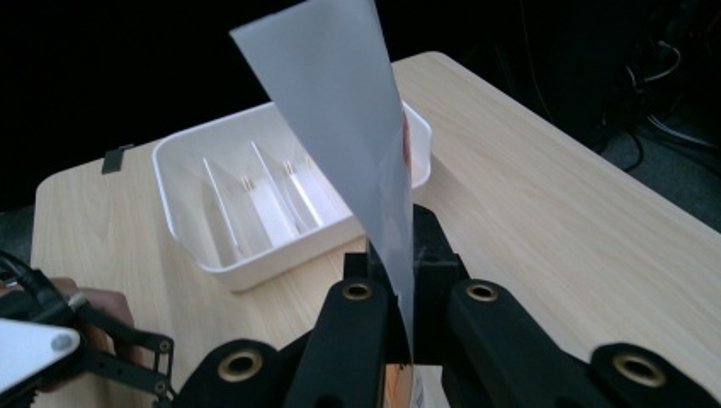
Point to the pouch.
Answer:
[340, 128]

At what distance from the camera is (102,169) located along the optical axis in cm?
46.4

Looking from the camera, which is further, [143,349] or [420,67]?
[420,67]

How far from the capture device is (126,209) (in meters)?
0.42

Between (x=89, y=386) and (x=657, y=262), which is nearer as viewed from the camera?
(x=89, y=386)

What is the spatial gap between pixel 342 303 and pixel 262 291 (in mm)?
290

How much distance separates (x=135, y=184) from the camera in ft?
1.45

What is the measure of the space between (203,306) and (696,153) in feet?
6.07

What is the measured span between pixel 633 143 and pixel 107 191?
1.78 meters

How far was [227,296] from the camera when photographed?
0.34 meters

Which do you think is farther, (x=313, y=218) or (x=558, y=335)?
(x=313, y=218)

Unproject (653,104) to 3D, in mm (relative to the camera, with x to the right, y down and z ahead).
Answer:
(1192, -403, 1487)

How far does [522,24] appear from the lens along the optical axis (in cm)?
128.0

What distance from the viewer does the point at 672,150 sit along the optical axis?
4.781 feet

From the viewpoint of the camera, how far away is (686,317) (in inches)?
11.85

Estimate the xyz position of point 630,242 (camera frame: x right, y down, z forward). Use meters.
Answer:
(0.259, 0.037, 0.351)

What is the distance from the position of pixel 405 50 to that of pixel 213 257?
46.84 inches

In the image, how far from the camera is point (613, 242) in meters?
0.35
